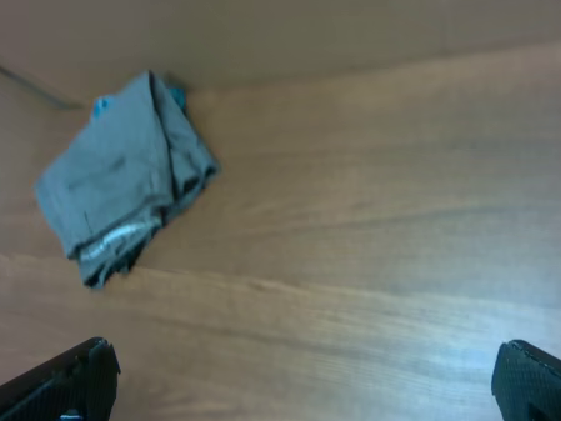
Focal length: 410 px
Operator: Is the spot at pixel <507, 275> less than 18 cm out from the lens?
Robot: No
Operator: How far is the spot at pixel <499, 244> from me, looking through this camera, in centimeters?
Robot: 45.2 cm
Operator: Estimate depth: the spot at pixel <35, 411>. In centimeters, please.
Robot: 7.0 cm
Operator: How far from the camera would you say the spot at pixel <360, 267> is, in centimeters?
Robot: 51.4 cm
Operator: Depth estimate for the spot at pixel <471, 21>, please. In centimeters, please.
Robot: 54.0 cm
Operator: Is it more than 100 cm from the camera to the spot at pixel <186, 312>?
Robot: No
